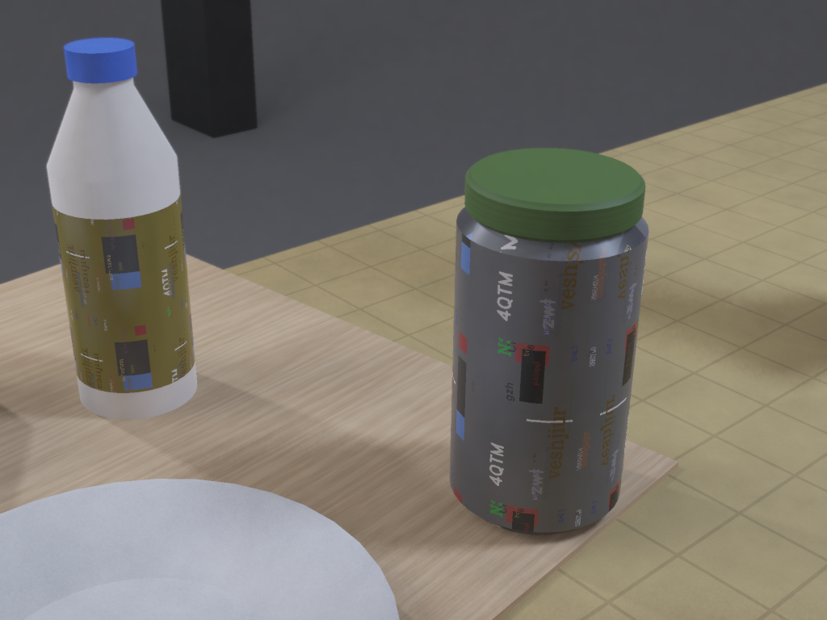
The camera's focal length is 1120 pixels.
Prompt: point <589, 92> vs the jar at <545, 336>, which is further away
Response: point <589, 92>

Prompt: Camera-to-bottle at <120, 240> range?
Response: 503 millimetres

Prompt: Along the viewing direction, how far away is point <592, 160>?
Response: 444 millimetres

